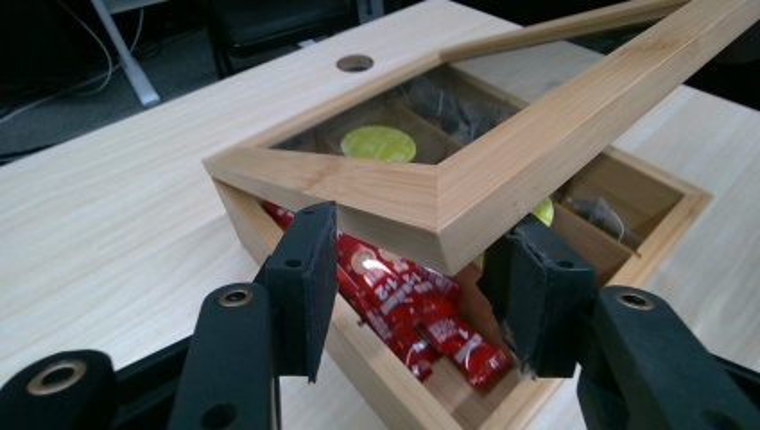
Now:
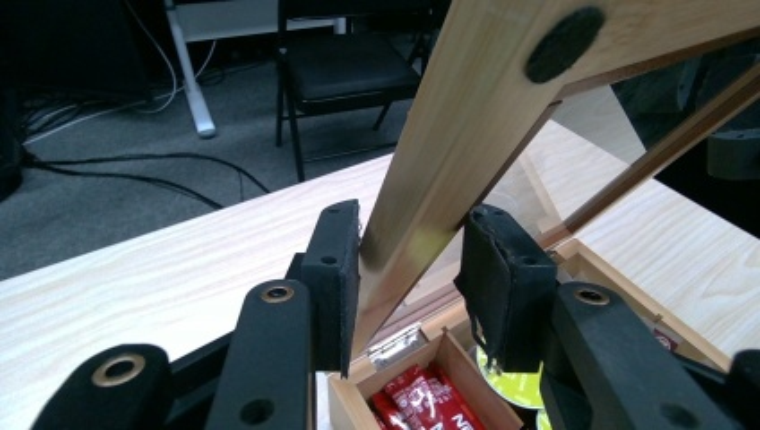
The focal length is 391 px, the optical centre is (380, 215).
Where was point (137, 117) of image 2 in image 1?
[77, 100]
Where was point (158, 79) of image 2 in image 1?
[93, 61]
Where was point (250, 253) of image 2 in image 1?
[167, 141]
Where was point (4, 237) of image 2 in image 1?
out of view
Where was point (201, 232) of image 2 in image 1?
[120, 132]
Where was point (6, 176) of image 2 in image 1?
out of view
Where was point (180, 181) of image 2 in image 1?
hidden
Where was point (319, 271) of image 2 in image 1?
on the gripper
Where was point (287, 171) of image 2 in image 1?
hidden
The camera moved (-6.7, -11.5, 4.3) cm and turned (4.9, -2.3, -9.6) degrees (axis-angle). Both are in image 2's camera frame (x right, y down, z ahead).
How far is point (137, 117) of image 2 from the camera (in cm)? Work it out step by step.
In image 1: (77, 100)
Lens distortion: small
With the camera's turn undone = (77, 100) rotated by (-4.9, 2.3, 9.6) degrees = (128, 93)
Disparity in y = 93 − 117 = -24 px
Pixels from centre = 93 − 215 = -122 px
Depth = (focal length × move down − pixels from centre × move ahead) ÷ disparity = (391 × (-11.5) − (-122) × 4.3) ÷ (-24) = (-4496.5 − (-524.6)) ÷ (-24) = -3971.9 ÷ (-24) = 165.5 cm
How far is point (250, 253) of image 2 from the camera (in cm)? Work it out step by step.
In image 1: (167, 141)
Lens distortion: small
With the camera's turn undone = (167, 141) rotated by (-4.9, 2.3, 9.6) degrees = (202, 144)
Disparity in y = 144 − 253 = -109 px
Pixels from centre = 144 − 215 = -71 px
Depth = (focal length × move down − pixels from centre × move ahead) ÷ disparity = (391 × (-11.5) − (-71) × 4.3) ÷ (-109) = (-4496.5 − (-305.3)) ÷ (-109) = -4191.2 ÷ (-109) = 38.5 cm
